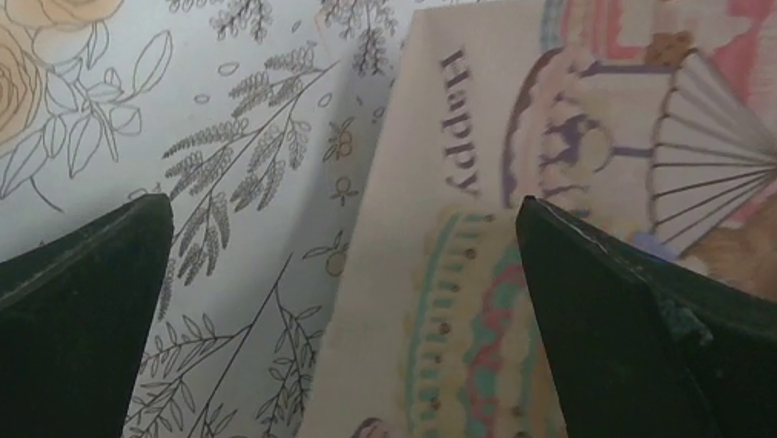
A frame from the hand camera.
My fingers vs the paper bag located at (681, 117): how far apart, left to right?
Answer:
right 0.077m
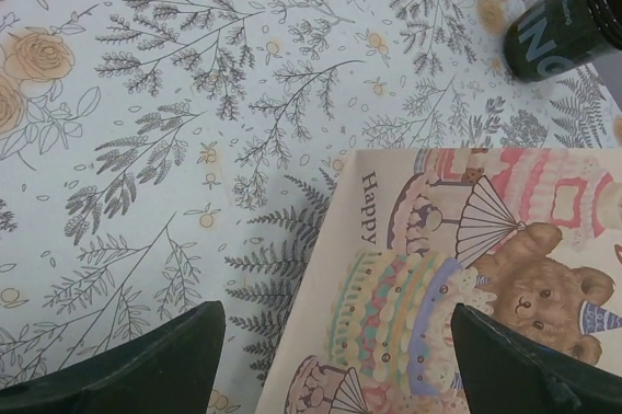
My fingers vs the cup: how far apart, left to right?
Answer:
right 0.192m
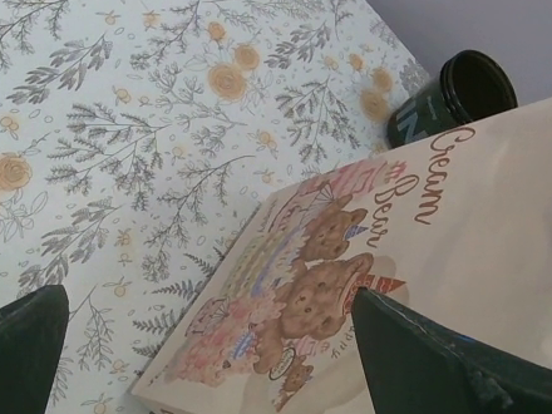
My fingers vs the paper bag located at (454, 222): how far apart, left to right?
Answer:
right 0.112m
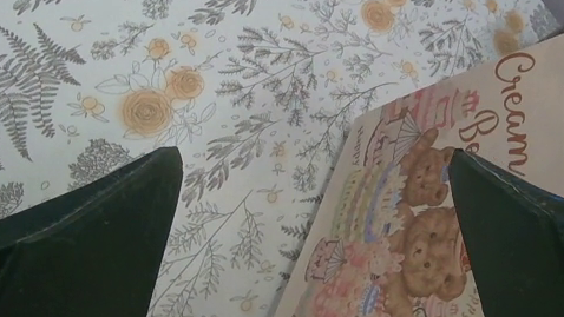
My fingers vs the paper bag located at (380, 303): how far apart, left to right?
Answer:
right 0.038m
